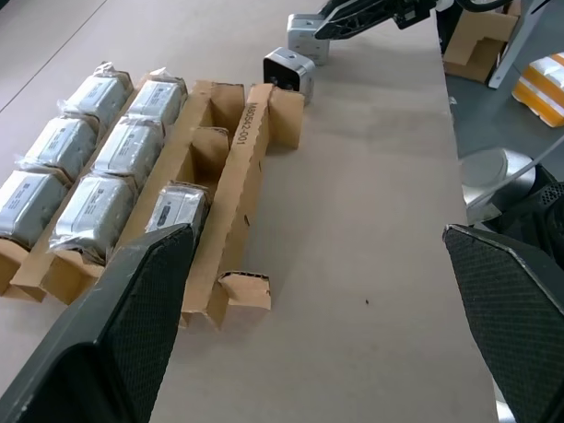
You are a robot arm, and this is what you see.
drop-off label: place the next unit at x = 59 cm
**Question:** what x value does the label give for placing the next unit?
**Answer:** the label says to place it at x = 59 cm.

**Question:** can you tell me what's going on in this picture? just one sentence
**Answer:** a gripper is over a table with rows of silvery boxy items, most in clear plastic, sitting in brown packaging, while another robot gripper is near two loose metallic pieces at the top.

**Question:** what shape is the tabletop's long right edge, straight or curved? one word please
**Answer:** straight

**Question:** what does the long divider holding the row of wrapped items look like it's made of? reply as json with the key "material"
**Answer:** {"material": "cardboard"}

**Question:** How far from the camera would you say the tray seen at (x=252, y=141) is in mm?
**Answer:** 236 mm.

